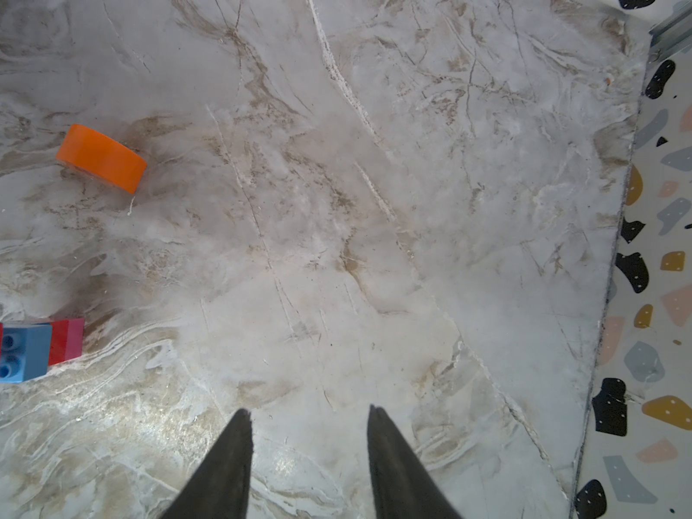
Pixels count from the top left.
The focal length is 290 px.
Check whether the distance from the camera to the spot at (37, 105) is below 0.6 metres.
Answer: Yes.
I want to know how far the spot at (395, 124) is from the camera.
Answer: Approximately 0.319 metres.
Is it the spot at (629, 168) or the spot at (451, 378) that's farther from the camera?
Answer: The spot at (629, 168).
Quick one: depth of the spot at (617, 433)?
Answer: Approximately 0.351 metres.
